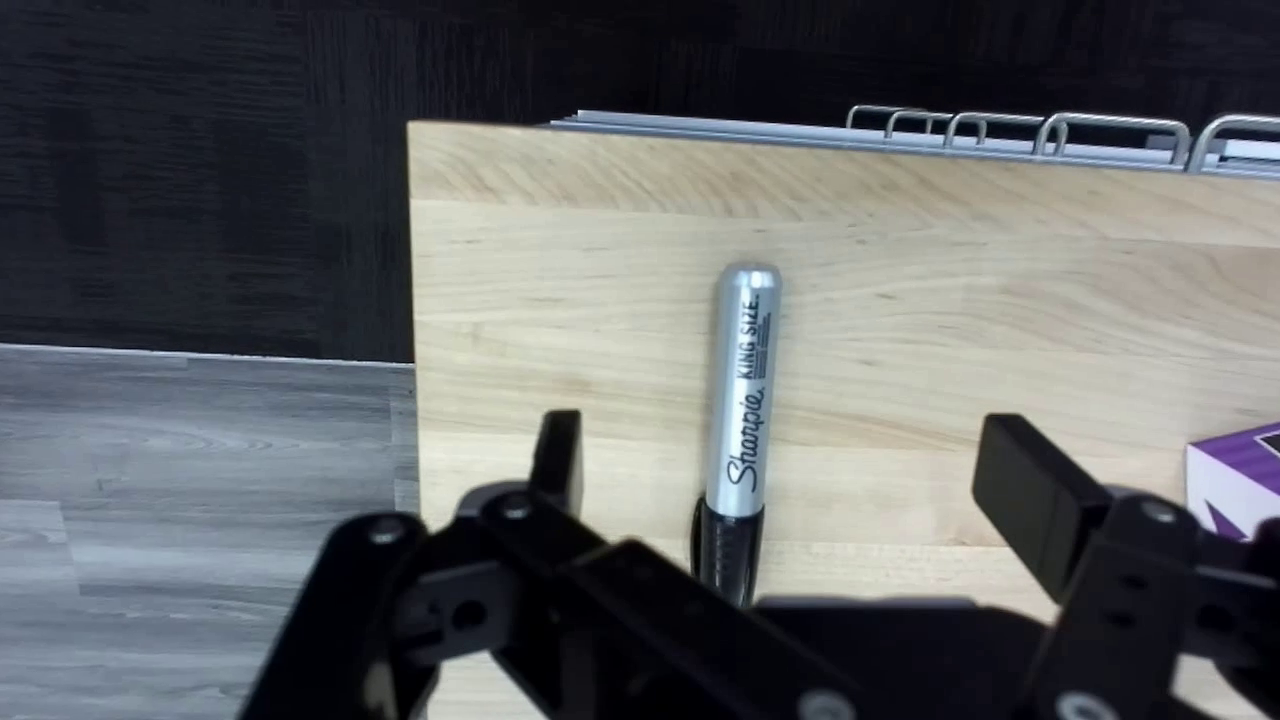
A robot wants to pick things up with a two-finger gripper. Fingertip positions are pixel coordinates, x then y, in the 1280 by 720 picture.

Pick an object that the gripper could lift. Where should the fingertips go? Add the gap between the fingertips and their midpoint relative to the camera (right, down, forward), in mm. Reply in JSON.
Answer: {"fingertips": [[676, 428], [792, 427]], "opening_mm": 43, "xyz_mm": [33, 24, 270]}

